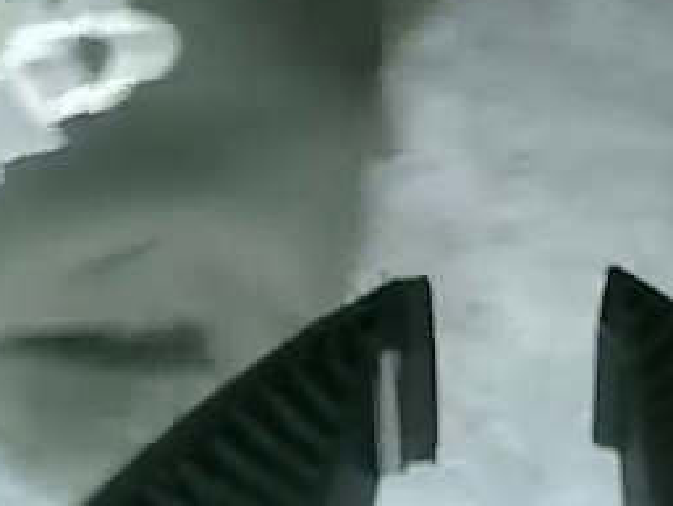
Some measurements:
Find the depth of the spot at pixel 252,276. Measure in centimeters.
22.0 centimeters
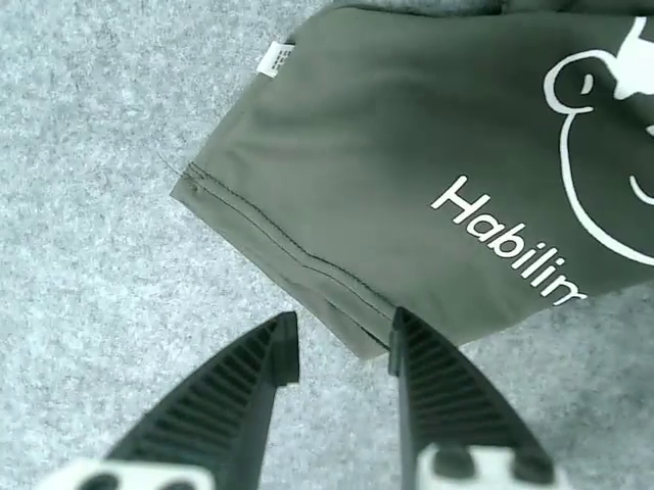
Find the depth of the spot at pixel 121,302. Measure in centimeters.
23.9 centimeters
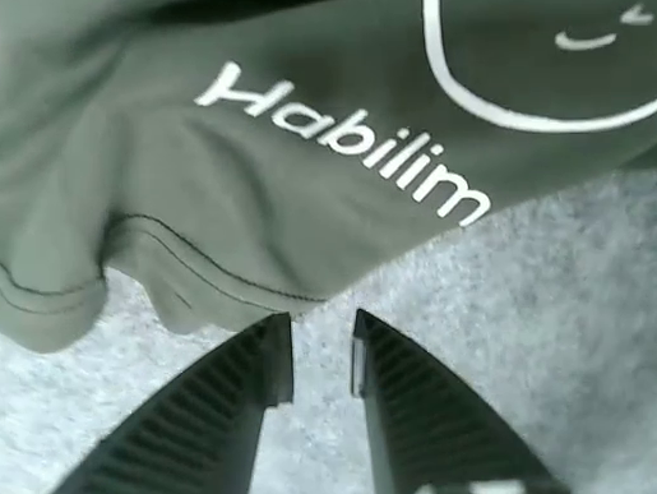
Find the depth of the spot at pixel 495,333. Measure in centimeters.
21.2 centimeters
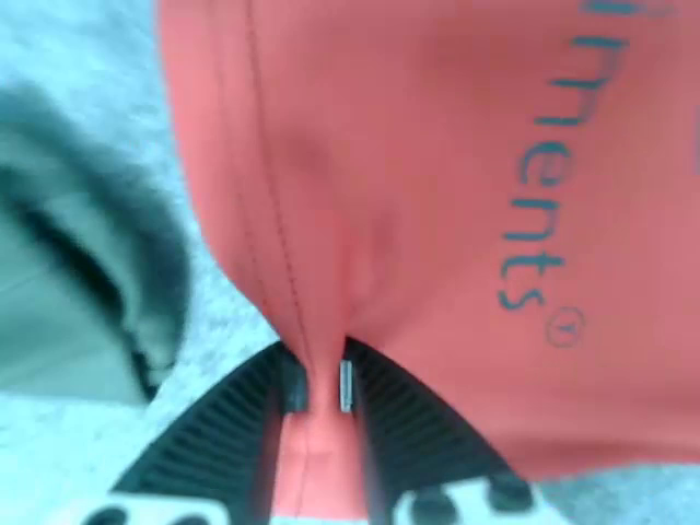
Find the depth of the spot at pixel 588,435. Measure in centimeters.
14.7 centimeters
